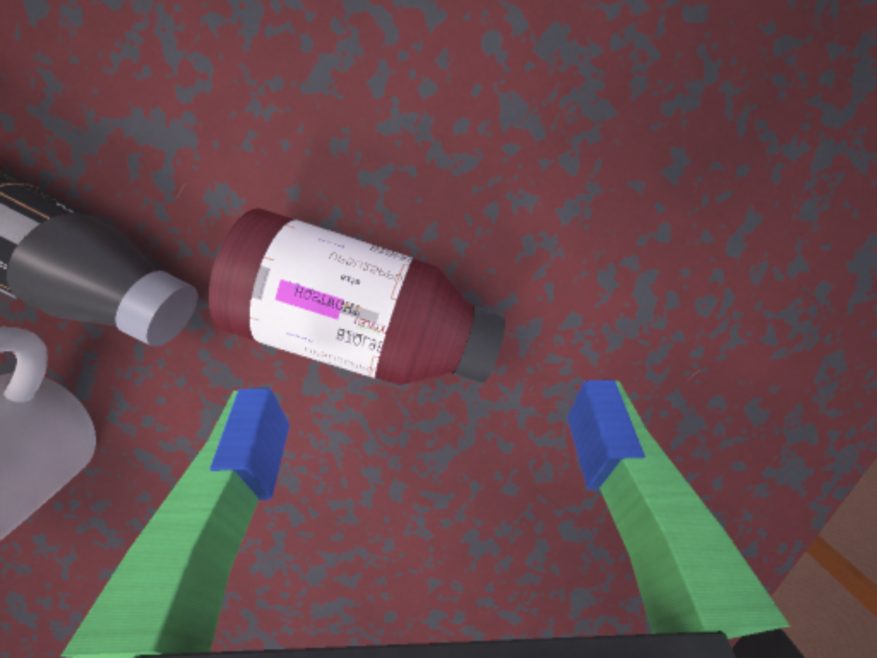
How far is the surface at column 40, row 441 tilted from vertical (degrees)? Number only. 7
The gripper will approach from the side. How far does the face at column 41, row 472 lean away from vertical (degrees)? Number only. 7
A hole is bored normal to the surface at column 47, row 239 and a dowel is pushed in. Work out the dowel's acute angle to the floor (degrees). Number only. 49
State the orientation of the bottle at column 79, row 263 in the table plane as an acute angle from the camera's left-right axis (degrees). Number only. 29
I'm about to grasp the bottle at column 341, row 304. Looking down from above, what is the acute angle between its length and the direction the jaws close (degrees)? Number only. 19
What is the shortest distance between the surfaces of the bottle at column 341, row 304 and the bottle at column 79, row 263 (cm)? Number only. 2.6
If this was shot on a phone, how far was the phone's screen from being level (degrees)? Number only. 16
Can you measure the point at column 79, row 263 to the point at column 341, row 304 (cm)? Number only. 10.5
